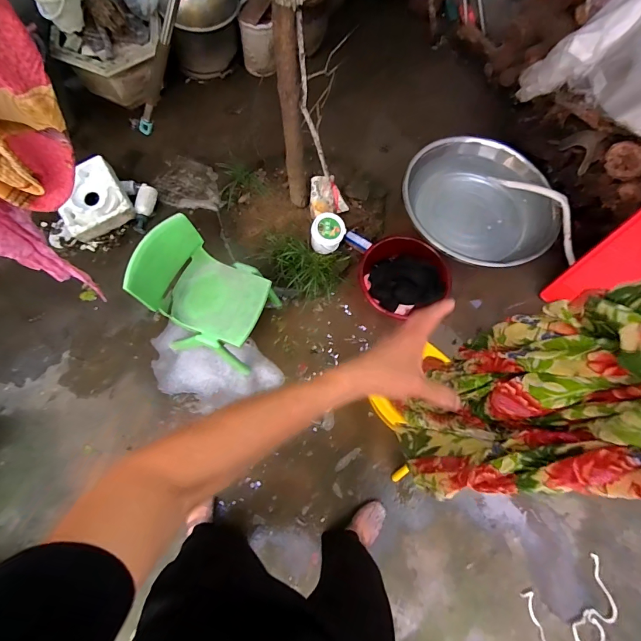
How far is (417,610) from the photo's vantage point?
1260mm

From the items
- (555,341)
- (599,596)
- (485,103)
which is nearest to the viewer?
(555,341)

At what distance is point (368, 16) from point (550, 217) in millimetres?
1491

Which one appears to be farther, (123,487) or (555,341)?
(555,341)

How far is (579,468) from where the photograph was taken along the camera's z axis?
340 mm

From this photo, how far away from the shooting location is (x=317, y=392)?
38.6 centimetres

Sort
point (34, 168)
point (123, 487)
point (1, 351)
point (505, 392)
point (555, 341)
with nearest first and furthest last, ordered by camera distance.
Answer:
1. point (123, 487)
2. point (555, 341)
3. point (505, 392)
4. point (34, 168)
5. point (1, 351)

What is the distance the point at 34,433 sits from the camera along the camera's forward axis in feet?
4.142

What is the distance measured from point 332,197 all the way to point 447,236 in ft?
1.698

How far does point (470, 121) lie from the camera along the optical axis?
1.984 m

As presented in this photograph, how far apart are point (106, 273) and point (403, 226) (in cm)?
130.8

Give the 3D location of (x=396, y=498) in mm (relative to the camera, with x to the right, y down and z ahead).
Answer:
(248, 583, 1311)

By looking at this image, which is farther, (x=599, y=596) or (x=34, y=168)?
(x=599, y=596)

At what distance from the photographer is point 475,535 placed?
128.4 centimetres

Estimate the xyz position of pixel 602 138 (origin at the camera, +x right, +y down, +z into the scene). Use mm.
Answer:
(1013, -660, 1339)

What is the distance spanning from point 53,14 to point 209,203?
0.970 metres

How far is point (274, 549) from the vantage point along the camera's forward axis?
3.976 ft

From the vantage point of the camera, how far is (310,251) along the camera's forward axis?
4.791ft

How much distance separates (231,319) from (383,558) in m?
0.912

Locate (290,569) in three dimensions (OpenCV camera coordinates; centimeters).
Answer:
(-9.2, 74.3, 119.7)

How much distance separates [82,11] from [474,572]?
259.4cm

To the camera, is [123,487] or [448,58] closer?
[123,487]

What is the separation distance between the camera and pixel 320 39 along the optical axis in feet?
5.989
